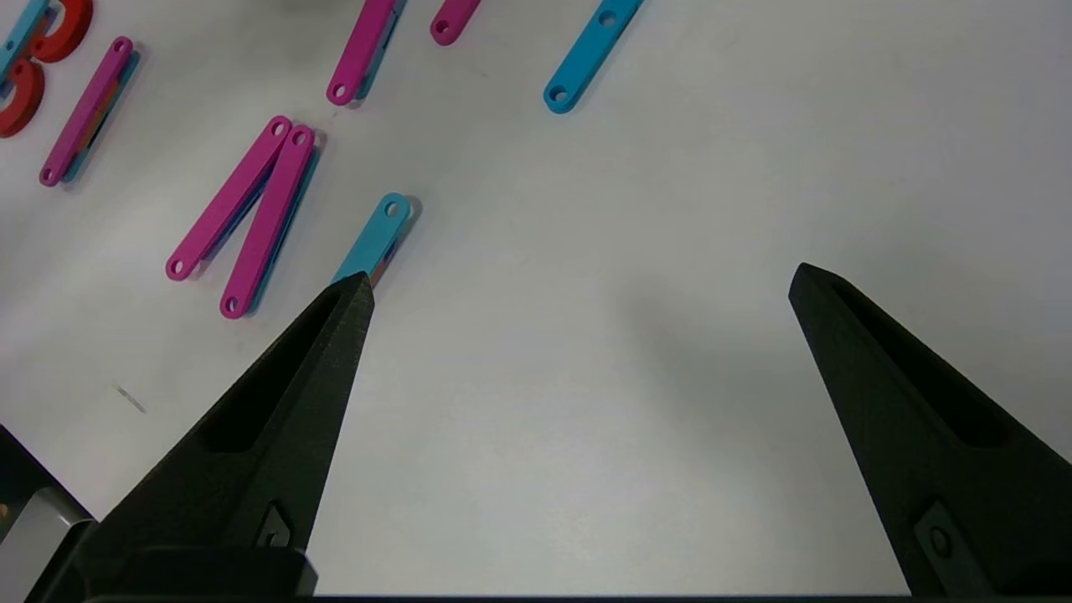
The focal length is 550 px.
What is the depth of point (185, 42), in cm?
41.2
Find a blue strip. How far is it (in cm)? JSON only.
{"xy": [600, 34], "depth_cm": 30.0}
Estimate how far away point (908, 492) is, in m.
0.084
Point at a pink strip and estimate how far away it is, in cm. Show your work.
Pixel: (105, 78)
Edge pixels: (45, 185), (127, 38)
Size in pixels = sqrt((127 - 45)^2 + (185 - 38)^2) = 168 px
Actual size: about 13.1 cm
Depth = focal length * actual size / size in pixels = 550 * 13.1 / 168 = 42.9 cm
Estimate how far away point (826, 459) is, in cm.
23.4
